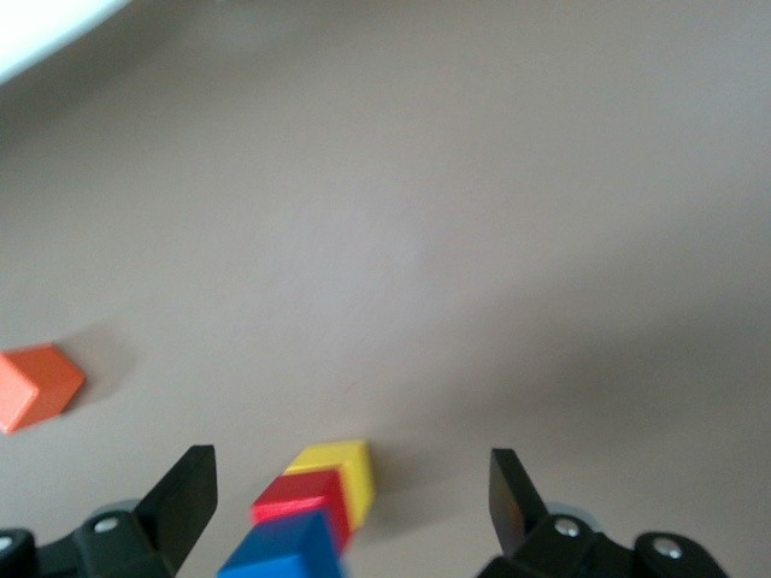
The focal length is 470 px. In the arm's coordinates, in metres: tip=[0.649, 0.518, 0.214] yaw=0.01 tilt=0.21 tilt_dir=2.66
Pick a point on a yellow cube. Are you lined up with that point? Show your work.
Yellow cube: pixel (346, 456)
Where the gripper would land: (422, 362)
Gap right in the picture ≈ -0.055 m
Gap up in the picture ≈ -0.066 m
Picture right, in the arm's axes = (cos(yaw), sin(yaw)) = (cos(0.01), sin(0.01)) = (1.000, 0.010)
Picture up, in the arm's axes = (-sin(yaw), cos(yaw)) = (-0.010, 1.000)
Move = gap right · picture right + gap up · picture up = -0.055 · (1.000, 0.010) + (-0.066) · (-0.010, 1.000) = (-0.054, -0.067) m
Target = tip + move = (0.649, 0.518) + (-0.054, -0.067) = (0.595, 0.451) m
Length of the move = √((-0.054)² + (-0.067)²) = 0.086 m
Lined up (within 0.02 m)? 0.086 ≥ 0.02, so no
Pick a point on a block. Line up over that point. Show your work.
Block: pixel (41, 379)
Where the gripper would land: (422, 362)
Gap right in the picture ≈ -0.310 m
Gap up in the picture ≈ -0.014 m
Picture right, in the arm's axes = (cos(yaw), sin(yaw)) = (cos(0.01), sin(0.01)) = (1.000, 0.010)
Picture up, in the arm's axes = (-sin(yaw), cos(yaw)) = (-0.010, 1.000)
Move = gap right · picture right + gap up · picture up = -0.310 · (1.000, 0.010) + (-0.014) · (-0.010, 1.000) = (-0.310, -0.017) m
Target = tip + move = (0.649, 0.518) + (-0.310, -0.017) = (0.339, 0.501) m
Length of the move = √((-0.310)² + (-0.017)²) = 0.310 m
Lined up already (within 0.02 m)? 0.310 ≥ 0.02, so no
